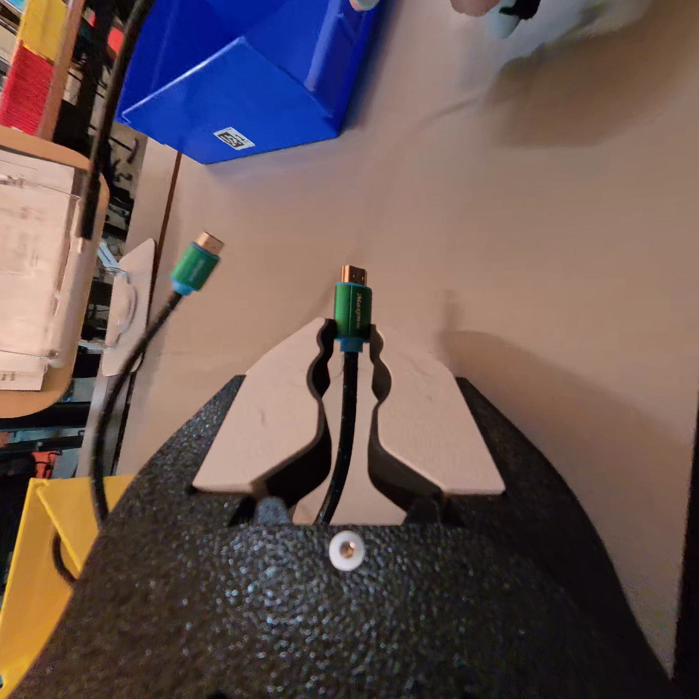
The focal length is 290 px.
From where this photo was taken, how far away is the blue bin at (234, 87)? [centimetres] 23.7 centimetres or so.
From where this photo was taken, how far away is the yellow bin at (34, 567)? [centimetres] 33.8 centimetres or so.
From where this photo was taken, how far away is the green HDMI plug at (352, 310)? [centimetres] 13.6 centimetres or so.
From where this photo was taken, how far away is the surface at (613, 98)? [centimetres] 15.8 centimetres or so.
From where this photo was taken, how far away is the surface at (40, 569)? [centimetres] 34.2 centimetres or so.
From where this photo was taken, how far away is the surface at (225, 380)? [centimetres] 32.0 centimetres or so.
